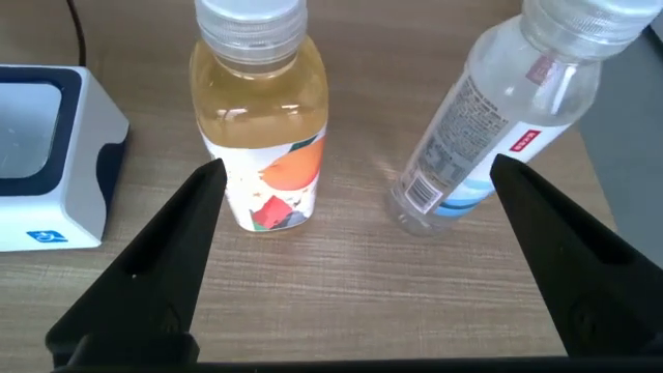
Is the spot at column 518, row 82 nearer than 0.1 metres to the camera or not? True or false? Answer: false
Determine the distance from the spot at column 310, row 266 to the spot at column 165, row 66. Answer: 0.238 metres
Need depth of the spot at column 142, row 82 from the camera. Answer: 0.313 metres
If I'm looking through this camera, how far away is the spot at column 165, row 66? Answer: 0.325 metres
